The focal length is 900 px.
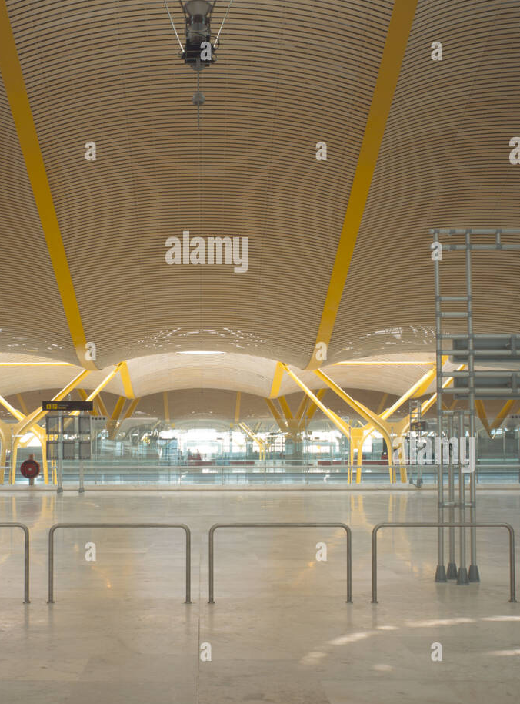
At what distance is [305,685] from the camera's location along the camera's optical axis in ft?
23.3

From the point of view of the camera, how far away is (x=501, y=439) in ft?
131

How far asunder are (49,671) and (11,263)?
17.1m

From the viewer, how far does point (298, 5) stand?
666 inches

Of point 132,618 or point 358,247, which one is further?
point 358,247

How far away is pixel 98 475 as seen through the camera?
123 feet

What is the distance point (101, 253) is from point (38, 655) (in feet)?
53.6

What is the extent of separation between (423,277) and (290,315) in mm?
4452

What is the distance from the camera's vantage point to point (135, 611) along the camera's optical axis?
10.0 meters

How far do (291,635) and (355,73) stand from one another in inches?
496

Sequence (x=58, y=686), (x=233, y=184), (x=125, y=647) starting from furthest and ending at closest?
1. (x=233, y=184)
2. (x=125, y=647)
3. (x=58, y=686)

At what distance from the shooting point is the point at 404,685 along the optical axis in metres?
7.13

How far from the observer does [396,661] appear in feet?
25.9

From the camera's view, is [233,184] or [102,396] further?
[102,396]

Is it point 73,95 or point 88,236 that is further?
point 88,236

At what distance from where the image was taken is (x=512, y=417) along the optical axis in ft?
119

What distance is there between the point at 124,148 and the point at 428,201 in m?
7.19

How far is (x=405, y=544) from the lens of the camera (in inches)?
654

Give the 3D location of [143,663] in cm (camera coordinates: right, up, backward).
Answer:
(-99, -261, -774)

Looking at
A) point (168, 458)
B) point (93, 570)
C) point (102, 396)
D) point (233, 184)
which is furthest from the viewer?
point (102, 396)

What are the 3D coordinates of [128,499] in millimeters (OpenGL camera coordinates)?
(-3988, -4429, -27368)

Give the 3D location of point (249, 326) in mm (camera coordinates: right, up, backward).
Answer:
(-341, 839, -29107)

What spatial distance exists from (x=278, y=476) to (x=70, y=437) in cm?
844
